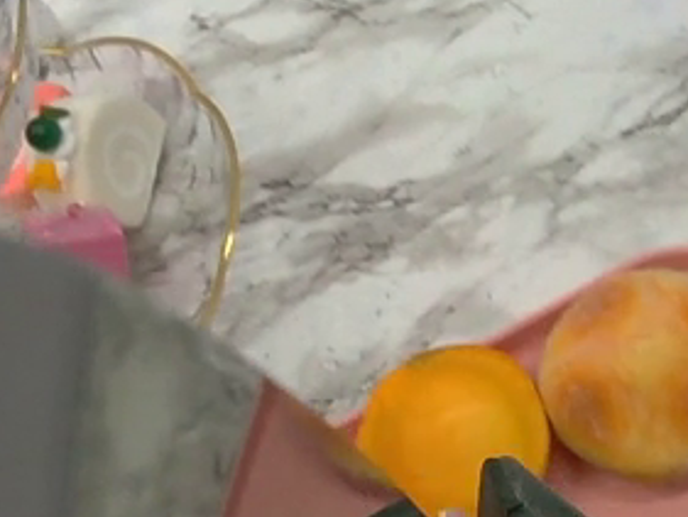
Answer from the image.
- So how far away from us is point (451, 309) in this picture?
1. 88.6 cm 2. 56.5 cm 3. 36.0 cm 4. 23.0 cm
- 3
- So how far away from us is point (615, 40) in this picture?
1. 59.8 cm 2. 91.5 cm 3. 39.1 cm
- 3
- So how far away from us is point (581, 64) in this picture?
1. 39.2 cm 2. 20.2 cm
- 1
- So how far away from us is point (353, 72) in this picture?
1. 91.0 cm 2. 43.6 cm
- 2
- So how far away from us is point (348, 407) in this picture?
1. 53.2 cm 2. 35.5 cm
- 2
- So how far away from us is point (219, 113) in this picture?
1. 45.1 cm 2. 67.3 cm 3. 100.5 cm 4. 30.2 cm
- 1
